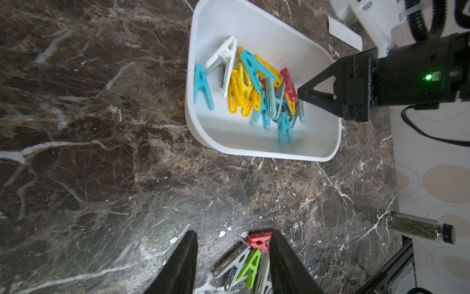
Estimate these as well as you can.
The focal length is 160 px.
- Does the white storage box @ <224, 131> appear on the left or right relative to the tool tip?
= left
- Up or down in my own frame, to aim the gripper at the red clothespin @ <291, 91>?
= up
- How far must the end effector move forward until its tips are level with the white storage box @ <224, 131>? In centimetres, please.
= 15.4
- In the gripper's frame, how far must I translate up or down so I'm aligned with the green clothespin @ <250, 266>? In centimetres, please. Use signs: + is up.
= -15.8
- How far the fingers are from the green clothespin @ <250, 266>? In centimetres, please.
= 17.5
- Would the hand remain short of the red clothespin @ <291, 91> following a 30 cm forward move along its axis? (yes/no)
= no
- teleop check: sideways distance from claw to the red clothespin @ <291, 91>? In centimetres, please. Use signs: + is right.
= 10.1
